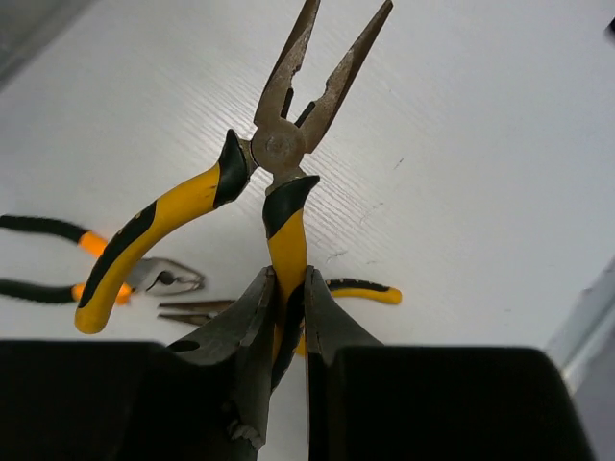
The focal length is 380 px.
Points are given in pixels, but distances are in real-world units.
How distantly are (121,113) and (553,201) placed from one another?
30.5 centimetres

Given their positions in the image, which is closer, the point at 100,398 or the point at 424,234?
the point at 100,398

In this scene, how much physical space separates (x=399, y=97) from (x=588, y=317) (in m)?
0.208

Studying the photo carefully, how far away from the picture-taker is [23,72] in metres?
0.250

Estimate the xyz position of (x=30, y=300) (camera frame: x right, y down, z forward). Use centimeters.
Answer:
(-18.6, 4.3, 24.9)

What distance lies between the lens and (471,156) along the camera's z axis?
26.0 centimetres

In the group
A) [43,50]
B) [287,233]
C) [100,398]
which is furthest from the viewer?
[43,50]

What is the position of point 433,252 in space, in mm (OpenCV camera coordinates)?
(87, 11, 260)

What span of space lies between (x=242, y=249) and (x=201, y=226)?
0.032 m

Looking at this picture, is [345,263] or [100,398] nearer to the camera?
[100,398]

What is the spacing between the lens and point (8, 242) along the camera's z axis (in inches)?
9.90

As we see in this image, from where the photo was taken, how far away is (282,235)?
0.125 metres

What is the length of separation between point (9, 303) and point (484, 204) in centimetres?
33.3

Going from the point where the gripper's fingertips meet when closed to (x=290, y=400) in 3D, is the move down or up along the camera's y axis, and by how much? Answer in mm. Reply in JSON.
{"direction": "down", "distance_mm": 97}

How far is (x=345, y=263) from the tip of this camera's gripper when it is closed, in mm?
113

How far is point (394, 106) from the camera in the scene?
0.258 meters

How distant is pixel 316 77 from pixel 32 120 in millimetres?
194

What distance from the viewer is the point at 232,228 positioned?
0.839 ft

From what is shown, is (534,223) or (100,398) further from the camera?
(534,223)

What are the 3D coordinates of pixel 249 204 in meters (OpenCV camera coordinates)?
(-0.040, -0.022, 0.256)

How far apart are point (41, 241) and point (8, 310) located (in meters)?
0.053

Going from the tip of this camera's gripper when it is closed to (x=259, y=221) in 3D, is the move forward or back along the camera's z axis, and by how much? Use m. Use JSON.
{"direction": "forward", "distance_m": 0.107}

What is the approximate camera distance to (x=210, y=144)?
255 mm

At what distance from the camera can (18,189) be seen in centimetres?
25.1

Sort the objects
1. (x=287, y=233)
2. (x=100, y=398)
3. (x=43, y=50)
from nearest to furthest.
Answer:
(x=100, y=398)
(x=287, y=233)
(x=43, y=50)

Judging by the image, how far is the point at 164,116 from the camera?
253 mm

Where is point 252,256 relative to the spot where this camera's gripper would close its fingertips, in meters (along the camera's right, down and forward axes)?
(-0.031, -0.003, 0.107)
